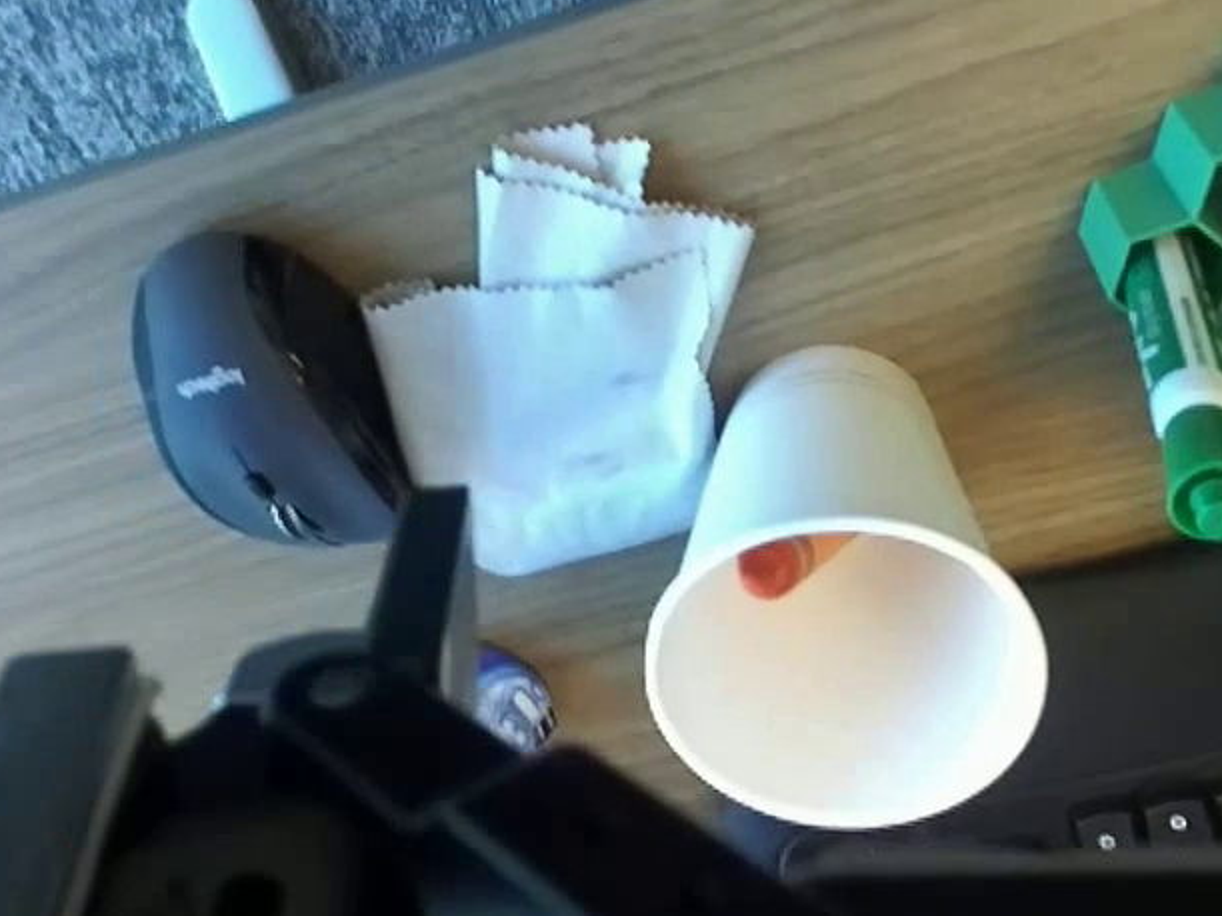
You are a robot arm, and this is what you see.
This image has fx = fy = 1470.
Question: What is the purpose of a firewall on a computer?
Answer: A firewall monitors network traffic and blocks connections that are not permitted.

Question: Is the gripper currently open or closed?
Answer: The gripper appears to be open.

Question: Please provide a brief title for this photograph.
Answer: Assorted Items on a Desk

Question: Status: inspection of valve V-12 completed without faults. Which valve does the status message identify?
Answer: Valve V-12

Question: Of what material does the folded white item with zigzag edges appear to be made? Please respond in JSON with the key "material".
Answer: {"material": "fabric"}

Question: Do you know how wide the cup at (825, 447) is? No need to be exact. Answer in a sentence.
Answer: The width of the cup at (825, 447) is 8 centimeters.

